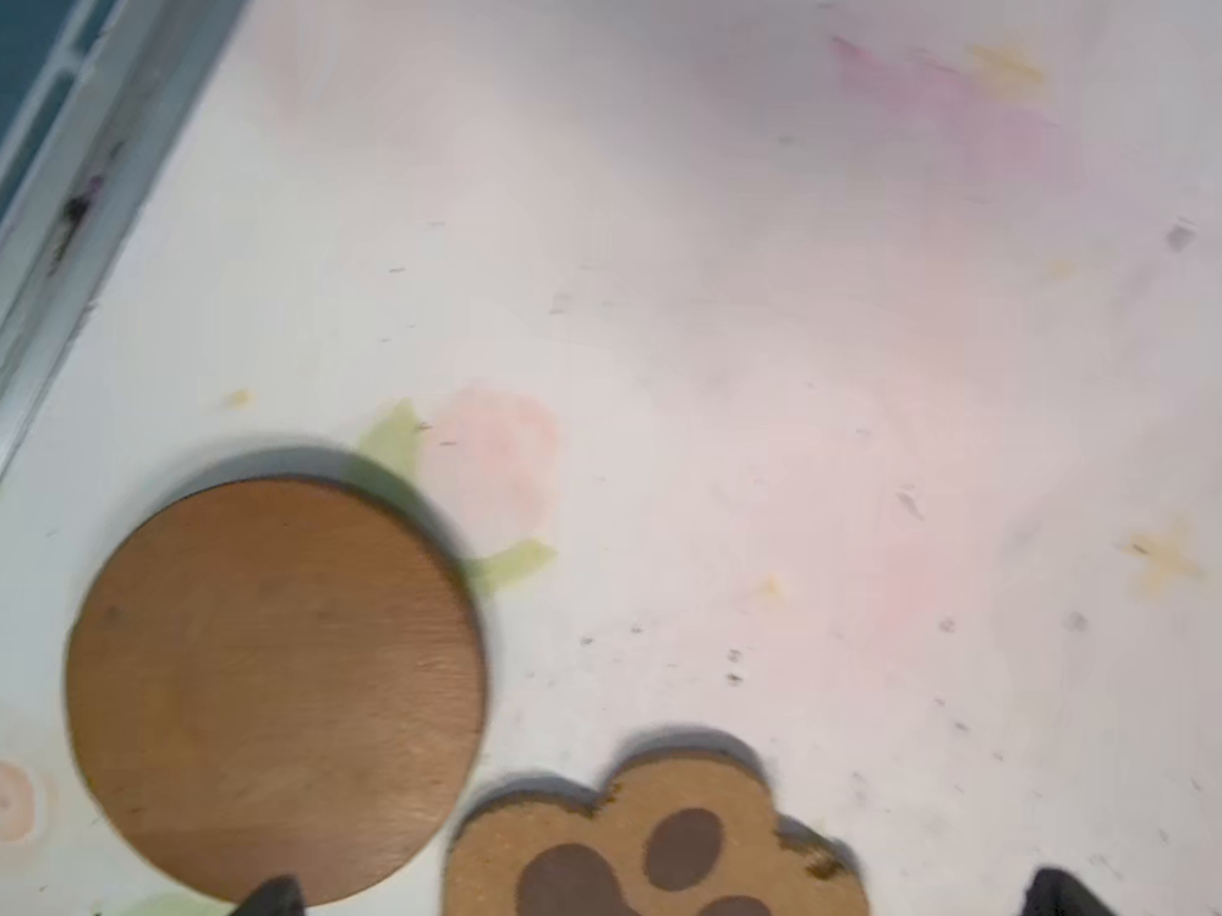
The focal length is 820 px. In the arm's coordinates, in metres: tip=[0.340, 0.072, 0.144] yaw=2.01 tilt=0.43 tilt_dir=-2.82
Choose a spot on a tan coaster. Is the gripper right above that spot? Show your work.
Tan coaster: at (278, 659)
Where the gripper would land: (624, 601)
Error right in the image ~ -0.093 m
Error up in the image ~ -0.012 m
Image right, in the arm's axes = (cos(yaw), sin(yaw)) = (cos(2.01), sin(2.01)) = (-0.425, 0.905)
Image up, in the arm's axes = (-sin(yaw), cos(yaw)) = (-0.905, -0.425)
Move = error right * image right + error up * image up = -0.093 * (-0.425, 0.905) + (-0.012) * (-0.905, -0.425) = (0.050, -0.079) m
Goal = tip + move = (0.340, 0.072) + (0.050, -0.079) = (0.390, -0.007) m
Distance to move = sqrt(0.050**2 + (-0.079)**2) = 0.093 m
Lined up (within 0.02 m)? 0.093 >= 0.02, so no
